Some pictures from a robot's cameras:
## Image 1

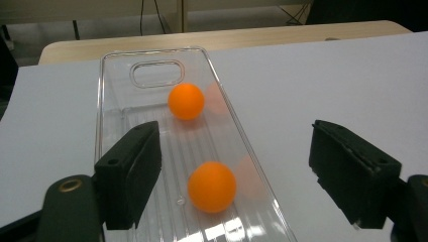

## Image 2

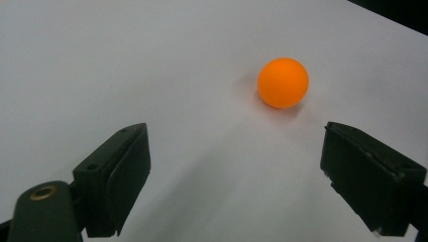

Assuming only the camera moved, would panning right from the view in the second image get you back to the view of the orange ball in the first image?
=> Yes
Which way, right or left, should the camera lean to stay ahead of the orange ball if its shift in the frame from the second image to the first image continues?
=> Left
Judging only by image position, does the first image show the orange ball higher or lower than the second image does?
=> Lower
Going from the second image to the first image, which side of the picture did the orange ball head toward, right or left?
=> Left
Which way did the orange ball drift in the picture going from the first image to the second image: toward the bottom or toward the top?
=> Toward the top
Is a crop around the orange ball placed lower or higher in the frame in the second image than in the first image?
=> Higher
